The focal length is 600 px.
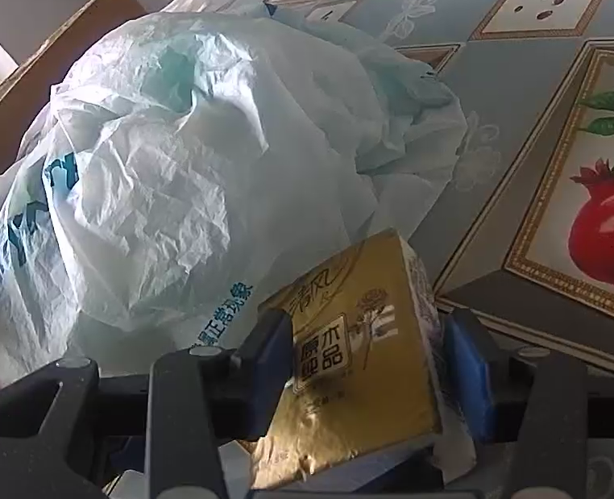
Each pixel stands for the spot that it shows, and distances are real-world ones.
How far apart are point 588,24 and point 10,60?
1.705 metres

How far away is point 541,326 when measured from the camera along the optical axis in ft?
0.501

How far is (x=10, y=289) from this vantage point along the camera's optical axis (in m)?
0.221

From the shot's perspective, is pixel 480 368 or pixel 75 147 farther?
pixel 75 147

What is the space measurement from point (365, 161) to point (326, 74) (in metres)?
0.039

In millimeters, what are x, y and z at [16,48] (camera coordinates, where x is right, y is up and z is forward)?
(-875, 565, 1564)

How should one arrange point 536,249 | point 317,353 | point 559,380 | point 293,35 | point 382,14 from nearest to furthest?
point 559,380 < point 317,353 < point 536,249 < point 293,35 < point 382,14

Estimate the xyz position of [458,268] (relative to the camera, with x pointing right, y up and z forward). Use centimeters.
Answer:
(4.8, -0.6, 18.6)

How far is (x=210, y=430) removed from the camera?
7.5 centimetres

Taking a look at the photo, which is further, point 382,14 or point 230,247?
point 382,14

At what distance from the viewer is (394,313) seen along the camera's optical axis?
0.428 ft

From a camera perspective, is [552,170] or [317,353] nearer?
[317,353]

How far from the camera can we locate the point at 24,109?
1.129 feet

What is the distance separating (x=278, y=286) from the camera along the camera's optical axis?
185mm

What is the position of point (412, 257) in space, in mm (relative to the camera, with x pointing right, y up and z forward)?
(26, -2, 147)

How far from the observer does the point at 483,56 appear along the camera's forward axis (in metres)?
0.262

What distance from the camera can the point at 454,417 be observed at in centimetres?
11.7

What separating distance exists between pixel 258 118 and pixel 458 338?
95 mm

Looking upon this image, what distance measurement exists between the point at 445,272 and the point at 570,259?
42 millimetres

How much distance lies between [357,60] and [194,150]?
7.9cm

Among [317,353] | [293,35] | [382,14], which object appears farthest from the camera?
[382,14]

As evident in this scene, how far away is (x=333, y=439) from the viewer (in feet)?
0.394

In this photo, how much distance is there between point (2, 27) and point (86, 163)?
169.3 centimetres
